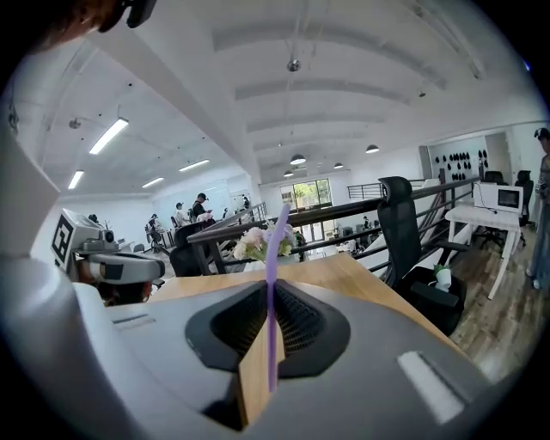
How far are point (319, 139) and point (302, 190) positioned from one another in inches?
124.94

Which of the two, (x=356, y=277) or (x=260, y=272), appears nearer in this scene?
(x=356, y=277)

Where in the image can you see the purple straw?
[271, 250]

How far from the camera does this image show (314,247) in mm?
898

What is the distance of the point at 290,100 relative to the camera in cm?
289.9

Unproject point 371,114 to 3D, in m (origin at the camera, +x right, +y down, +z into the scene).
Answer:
(3.774, -4.020, 3.495)

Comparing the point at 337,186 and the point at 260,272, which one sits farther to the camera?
the point at 337,186

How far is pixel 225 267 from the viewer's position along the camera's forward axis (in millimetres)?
901

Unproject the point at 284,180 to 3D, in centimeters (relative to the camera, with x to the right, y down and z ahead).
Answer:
(60.4, -234.2, 768.8)

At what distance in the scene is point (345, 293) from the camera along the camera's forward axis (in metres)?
0.433

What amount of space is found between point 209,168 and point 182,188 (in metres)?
1.638

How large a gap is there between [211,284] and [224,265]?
8.94 inches

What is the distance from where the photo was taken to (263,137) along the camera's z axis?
469.4cm

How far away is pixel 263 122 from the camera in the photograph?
382.4 cm

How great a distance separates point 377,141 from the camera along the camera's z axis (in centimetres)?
458.9

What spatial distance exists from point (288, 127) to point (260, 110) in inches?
57.74

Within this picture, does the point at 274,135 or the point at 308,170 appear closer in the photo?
the point at 274,135

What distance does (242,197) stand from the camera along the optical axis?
222.69 inches
